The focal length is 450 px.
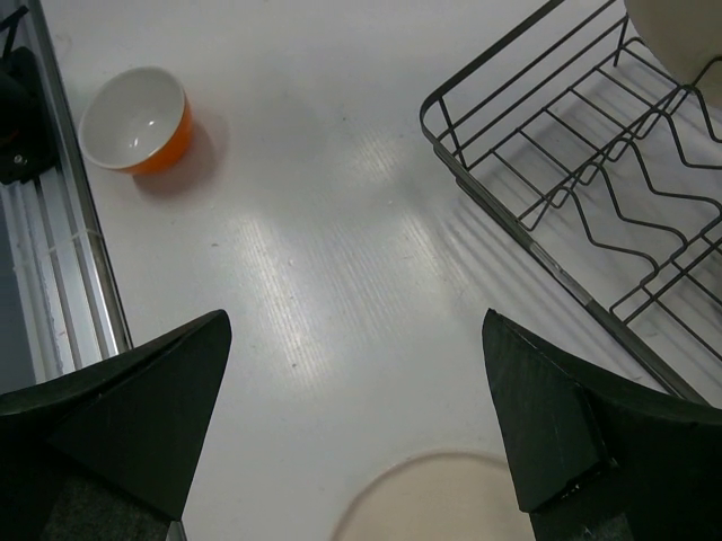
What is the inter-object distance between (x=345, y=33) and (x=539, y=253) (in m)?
0.33

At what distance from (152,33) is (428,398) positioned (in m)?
0.54

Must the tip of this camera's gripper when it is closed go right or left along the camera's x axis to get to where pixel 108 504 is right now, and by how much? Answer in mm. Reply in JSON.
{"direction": "left", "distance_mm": 45}

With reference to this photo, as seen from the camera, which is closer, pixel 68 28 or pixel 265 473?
pixel 265 473

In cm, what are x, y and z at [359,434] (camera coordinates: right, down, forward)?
(-0.8, 13.2, 35.0)

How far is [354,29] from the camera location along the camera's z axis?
0.48m

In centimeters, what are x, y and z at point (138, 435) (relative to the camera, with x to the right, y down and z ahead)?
(-4.9, 3.6, 9.3)

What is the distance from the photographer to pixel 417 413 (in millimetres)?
347

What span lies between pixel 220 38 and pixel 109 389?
1.754 feet

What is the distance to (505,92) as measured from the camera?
1.364ft

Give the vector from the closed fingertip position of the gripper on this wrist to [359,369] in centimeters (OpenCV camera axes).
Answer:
(-0.3, 6.5, 21.7)

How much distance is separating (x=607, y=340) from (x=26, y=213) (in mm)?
595

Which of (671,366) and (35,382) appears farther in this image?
(35,382)

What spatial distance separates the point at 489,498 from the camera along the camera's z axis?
1.028ft

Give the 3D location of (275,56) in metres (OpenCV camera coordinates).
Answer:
(-0.104, -0.234, 0.488)

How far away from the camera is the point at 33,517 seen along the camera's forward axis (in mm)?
68

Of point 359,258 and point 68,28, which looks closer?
point 359,258

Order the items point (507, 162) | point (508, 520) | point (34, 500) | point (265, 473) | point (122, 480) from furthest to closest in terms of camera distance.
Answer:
point (507, 162) → point (265, 473) → point (508, 520) → point (122, 480) → point (34, 500)

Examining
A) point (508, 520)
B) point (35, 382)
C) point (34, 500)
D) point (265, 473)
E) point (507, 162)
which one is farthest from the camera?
point (35, 382)

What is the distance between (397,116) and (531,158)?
133mm

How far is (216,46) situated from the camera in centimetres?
51.3

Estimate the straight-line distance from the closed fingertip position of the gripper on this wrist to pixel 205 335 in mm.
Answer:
47

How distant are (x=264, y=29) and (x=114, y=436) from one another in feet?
1.72

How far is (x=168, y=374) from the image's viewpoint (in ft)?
0.35

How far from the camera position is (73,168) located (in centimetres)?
49.8

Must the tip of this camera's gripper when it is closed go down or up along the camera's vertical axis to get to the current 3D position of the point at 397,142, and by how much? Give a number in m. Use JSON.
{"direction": "up", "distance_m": 0.138}

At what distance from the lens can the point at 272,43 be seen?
1.624 feet
